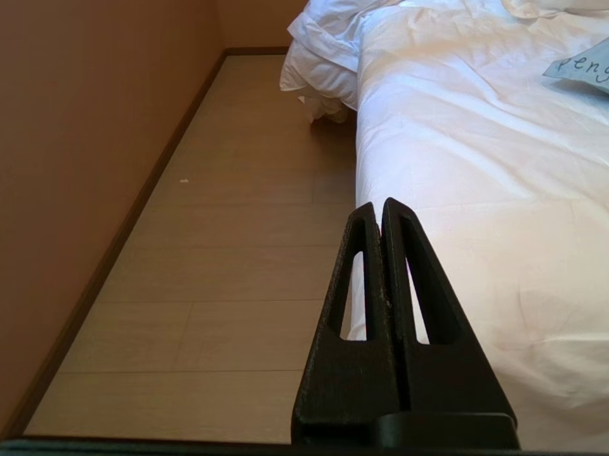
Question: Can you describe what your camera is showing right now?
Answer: I'm looking along the side of a bed covered with white bedding, with a strip of wood-look floor running between it and a brown-orange wall. Rumpled white bedding hangs over the edge at the far end, and a light blue item with dark lettering lies on the bed at the right. My black gripper fingers are in the foreground.

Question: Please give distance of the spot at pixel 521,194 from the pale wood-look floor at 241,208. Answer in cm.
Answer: Looks like 104.6 cm.

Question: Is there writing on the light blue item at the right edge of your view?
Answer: Yes, dark lettering is visible on it.

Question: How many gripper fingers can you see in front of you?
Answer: Two fingers.

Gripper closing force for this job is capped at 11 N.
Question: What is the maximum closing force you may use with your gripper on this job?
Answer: My gripper's closing force is capped at 11 N.

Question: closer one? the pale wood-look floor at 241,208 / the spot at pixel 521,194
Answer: Going with the spot at pixel 521,194.

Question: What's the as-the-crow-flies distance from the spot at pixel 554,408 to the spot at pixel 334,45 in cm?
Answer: I'd say 101.2 cm.

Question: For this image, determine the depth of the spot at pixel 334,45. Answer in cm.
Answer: Depth: 110.1 cm.

